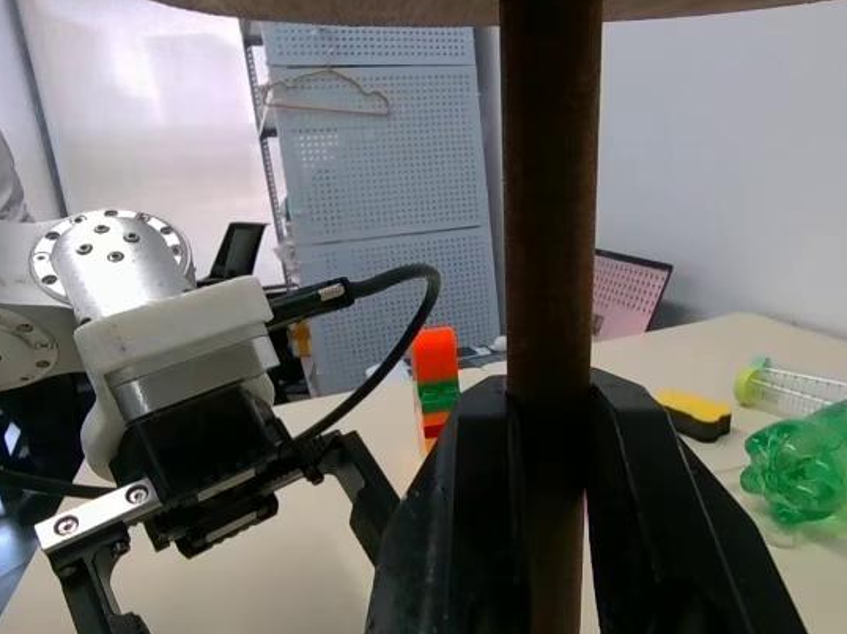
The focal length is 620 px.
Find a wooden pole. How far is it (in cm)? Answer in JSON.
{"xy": [553, 22], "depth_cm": 7.5}
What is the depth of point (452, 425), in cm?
7.8
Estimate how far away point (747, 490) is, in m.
0.384
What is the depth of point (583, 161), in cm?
7.9
